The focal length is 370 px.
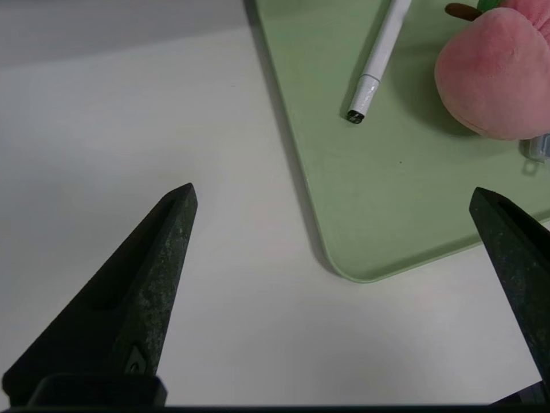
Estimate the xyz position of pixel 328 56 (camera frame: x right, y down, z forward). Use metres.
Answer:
(0.045, -0.126, 0.307)

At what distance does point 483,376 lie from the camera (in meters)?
0.31

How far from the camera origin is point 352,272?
29.7 centimetres

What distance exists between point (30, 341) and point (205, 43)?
0.822ft

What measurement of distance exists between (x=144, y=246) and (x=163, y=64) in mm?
234

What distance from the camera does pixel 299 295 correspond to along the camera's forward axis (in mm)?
292

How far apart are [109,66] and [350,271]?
243mm

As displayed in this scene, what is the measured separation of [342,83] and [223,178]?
0.13 metres

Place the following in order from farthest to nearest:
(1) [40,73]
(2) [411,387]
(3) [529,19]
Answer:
(2) [411,387] > (1) [40,73] > (3) [529,19]

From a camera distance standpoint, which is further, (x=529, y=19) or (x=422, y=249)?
(x=422, y=249)

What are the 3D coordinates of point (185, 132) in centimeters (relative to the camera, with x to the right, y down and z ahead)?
(-6.8, -5.7, 28.9)

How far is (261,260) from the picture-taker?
29.0 cm

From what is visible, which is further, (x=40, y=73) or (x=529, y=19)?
(x=40, y=73)

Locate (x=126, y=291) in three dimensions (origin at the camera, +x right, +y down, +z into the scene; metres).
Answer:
(-0.032, 0.018, 0.083)

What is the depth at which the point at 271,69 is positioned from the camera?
30.2 cm

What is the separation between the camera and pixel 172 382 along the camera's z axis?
0.902 feet

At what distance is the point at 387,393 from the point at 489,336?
0.347 feet

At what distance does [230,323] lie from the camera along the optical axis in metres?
0.28

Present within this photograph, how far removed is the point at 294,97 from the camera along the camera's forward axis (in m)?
0.30

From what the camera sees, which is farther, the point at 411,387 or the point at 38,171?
the point at 411,387

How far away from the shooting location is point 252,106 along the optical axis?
0.30 meters

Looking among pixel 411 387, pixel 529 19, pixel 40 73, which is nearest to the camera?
pixel 529 19

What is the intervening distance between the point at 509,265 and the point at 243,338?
0.741 ft
